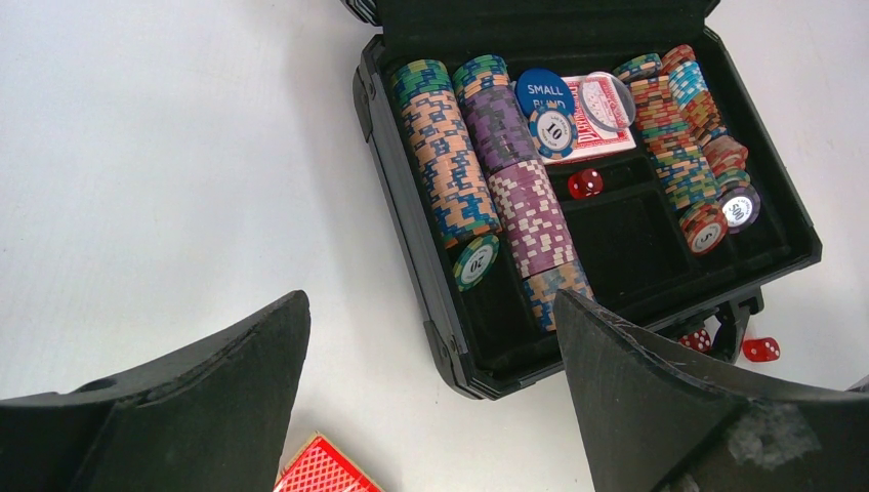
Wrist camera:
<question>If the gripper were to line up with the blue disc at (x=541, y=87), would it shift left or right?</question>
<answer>It's right for the blue disc at (x=541, y=87).</answer>
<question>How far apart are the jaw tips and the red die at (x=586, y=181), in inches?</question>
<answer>I'd put it at 8.2 inches.</answer>
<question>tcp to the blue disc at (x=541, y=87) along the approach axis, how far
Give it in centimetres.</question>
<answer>About 20.8 centimetres.</answer>
